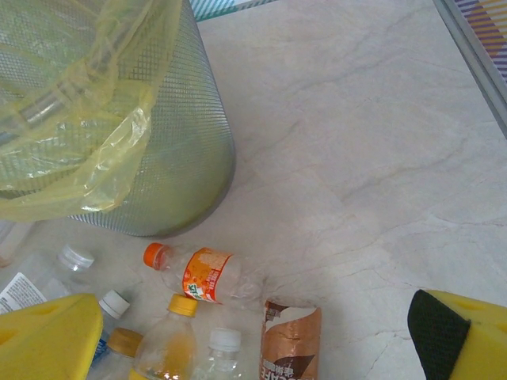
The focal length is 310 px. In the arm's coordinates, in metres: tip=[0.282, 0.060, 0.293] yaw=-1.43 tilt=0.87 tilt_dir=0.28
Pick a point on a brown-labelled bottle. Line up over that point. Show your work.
Brown-labelled bottle: pixel (290, 340)
Going straight down, the gripper lands at: (290, 317)
Offset right in the picture ≈ -0.001 m
Offset up in the picture ≈ -0.020 m
Picture right, in the arm's axes = (cos(yaw), sin(yaw)) = (cos(-1.43), sin(-1.43)) = (0.140, -0.990)
Picture up, in the arm's axes = (-sin(yaw), cos(yaw)) = (0.990, 0.140)
Move = offset right × picture right + offset up × picture up = -0.001 × (0.140, -0.990) + (-0.020) × (0.990, 0.140) = (-0.020, -0.002) m
New position = tip + move = (0.282, 0.060) + (-0.020, -0.002) = (0.262, 0.058) m
Length of the move = √((-0.020)² + (-0.002)²) = 0.02010 m
Lined up before the move (within 0.02 m)? 0.02010 ≥ 0.02, so no
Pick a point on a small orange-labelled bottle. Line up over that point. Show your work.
Small orange-labelled bottle: pixel (208, 275)
Going straight down, the gripper lands at: (290, 317)
Offset right in the picture ≈ -0.082 m
Offset up in the picture ≈ 0.041 m
Picture right, in the arm's axes = (cos(yaw), sin(yaw)) = (cos(-1.43), sin(-1.43)) = (0.140, -0.990)
Picture up, in the arm's axes = (-sin(yaw), cos(yaw)) = (0.990, 0.140)
Move = offset right × picture right + offset up × picture up = -0.082 × (0.140, -0.990) + 0.041 × (0.990, 0.140) = (0.029, 0.087) m
New position = tip + move = (0.282, 0.060) + (0.029, 0.087) = (0.311, 0.147) m
Length of the move = √(0.029² + 0.087²) = 0.092 m
Lined up before the move (within 0.02 m)? 0.092 ≥ 0.02, so no
